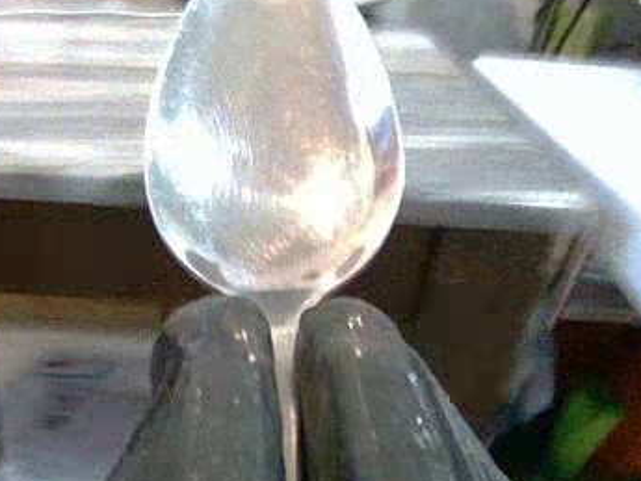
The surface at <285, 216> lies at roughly 12.1 centimeters from the camera.
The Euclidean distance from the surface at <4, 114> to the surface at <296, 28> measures 33.9 centimeters.
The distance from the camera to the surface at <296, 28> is 12.7 centimeters.
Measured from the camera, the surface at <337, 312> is 9.1 centimeters away.
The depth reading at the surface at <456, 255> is 41.7 centimeters.
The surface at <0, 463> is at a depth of 78.6 centimeters.
